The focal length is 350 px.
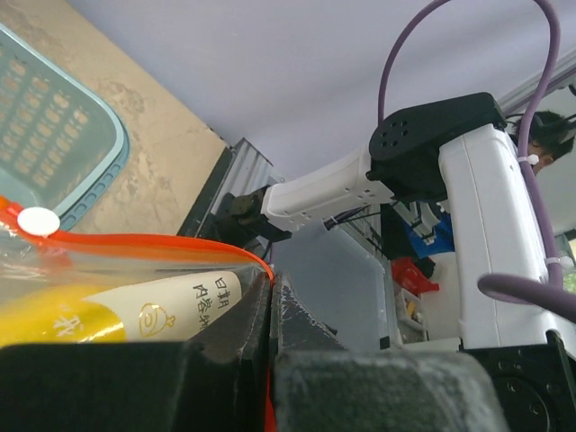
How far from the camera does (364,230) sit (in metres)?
1.066

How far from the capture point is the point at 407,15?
613 mm

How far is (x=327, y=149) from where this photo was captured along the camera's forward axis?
0.820 meters

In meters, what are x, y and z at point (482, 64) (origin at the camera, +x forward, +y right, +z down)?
(0.652, 0.359, -0.292)

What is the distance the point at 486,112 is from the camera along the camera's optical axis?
0.913 ft

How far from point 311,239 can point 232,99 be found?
0.364 meters

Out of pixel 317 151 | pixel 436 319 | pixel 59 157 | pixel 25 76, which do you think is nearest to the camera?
pixel 25 76

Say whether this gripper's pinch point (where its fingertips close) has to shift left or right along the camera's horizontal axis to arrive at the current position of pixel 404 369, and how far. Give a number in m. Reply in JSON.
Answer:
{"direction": "right", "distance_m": 0.018}

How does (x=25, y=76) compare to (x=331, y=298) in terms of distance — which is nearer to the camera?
(x=25, y=76)

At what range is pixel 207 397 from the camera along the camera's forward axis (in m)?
0.042

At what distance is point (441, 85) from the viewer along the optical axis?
0.690 meters

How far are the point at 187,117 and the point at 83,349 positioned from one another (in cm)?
75.9

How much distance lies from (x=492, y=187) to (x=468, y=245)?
48 mm

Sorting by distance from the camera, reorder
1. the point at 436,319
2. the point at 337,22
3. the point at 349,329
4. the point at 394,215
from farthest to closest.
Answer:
the point at 436,319
the point at 394,215
the point at 349,329
the point at 337,22

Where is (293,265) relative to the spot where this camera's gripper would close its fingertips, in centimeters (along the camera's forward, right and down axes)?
(58.1, 1.1, 7.2)

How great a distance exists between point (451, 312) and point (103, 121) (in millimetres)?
3056

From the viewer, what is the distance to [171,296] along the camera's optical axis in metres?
0.136

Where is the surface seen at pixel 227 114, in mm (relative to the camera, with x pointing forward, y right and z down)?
(793, -148, -237)

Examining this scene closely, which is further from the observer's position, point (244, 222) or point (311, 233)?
point (311, 233)

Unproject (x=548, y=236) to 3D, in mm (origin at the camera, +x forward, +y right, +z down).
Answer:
(242, 179, 12)

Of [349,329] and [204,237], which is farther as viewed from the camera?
[349,329]

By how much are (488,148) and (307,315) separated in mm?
248

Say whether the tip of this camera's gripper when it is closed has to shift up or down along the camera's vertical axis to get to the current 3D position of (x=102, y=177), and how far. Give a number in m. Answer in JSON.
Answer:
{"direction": "up", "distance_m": 0.061}

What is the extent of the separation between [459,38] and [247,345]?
0.728 metres

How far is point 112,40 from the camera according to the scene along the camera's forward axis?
707mm

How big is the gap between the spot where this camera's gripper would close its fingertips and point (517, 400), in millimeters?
152

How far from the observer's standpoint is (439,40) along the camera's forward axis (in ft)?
2.084
